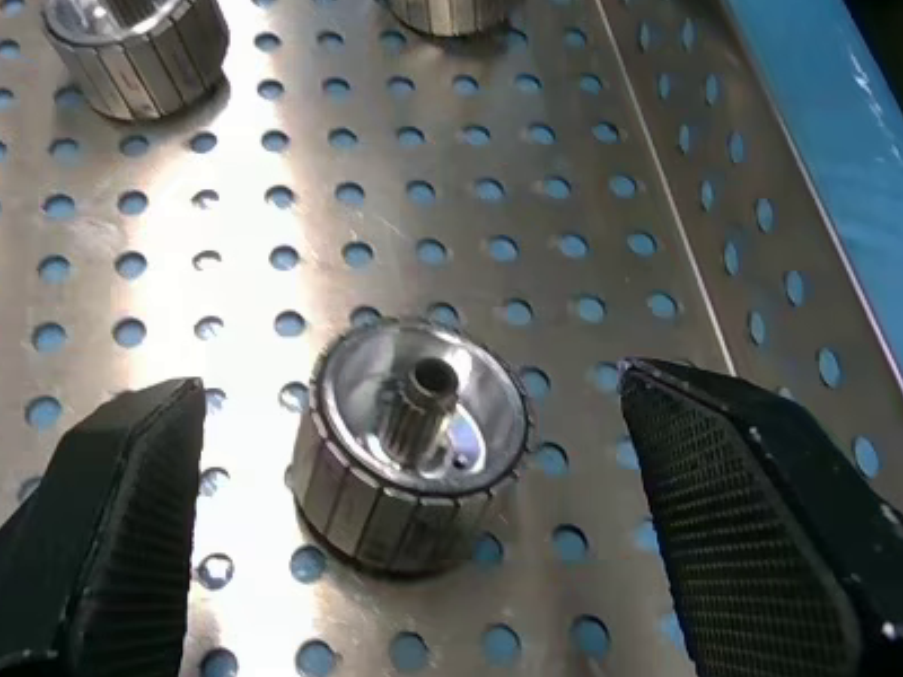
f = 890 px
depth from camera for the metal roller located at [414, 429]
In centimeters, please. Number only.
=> 12.9
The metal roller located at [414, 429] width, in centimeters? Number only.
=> 3.1
